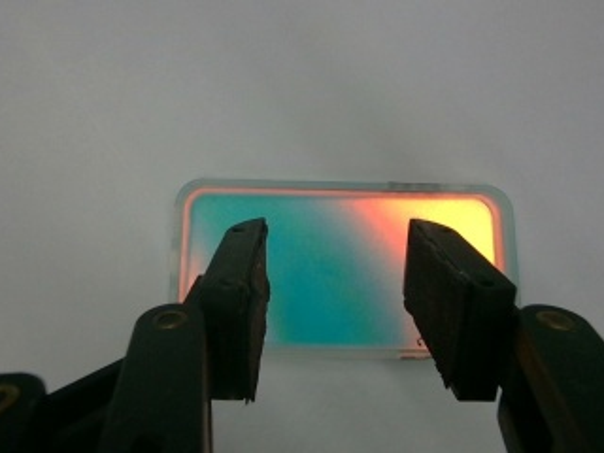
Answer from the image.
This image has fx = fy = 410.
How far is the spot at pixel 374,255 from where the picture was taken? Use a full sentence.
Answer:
From the viewpoint of this photo, the spot at pixel 374,255 is 7.2 in away.
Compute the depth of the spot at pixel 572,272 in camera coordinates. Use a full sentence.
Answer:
The depth at the spot at pixel 572,272 is 7.3 in.
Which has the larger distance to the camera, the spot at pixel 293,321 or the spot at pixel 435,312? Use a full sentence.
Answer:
Seen from the camera, of the spot at pixel 293,321 and the spot at pixel 435,312 the further one is the spot at pixel 293,321.
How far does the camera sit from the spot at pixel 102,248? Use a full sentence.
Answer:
The distance from the camera to the spot at pixel 102,248 is 7.1 in.
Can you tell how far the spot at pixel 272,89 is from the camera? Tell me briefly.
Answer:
The spot at pixel 272,89 sits 7.6 in from the camera.
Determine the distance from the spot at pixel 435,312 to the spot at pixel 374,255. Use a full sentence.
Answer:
The estimated distance from the spot at pixel 374,255 to the spot at pixel 435,312 is 3.8 in.
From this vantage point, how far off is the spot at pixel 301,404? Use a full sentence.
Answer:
The photo places the spot at pixel 301,404 at a depth of 6.8 in.
